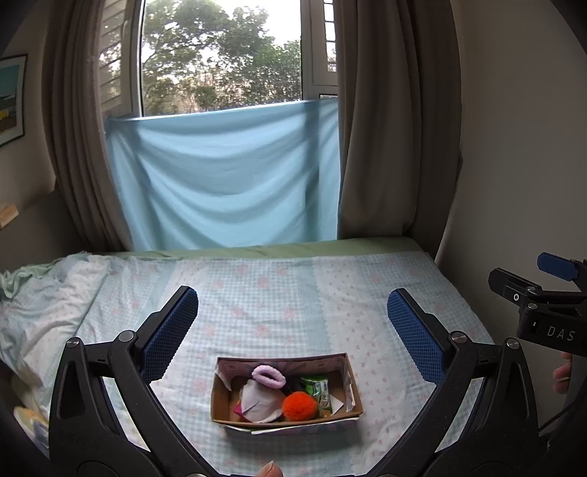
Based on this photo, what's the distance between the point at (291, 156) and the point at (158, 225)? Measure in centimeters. 86.4 cm
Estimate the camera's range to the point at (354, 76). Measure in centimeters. 70.1 cm
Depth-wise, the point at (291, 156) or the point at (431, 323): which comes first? the point at (431, 323)
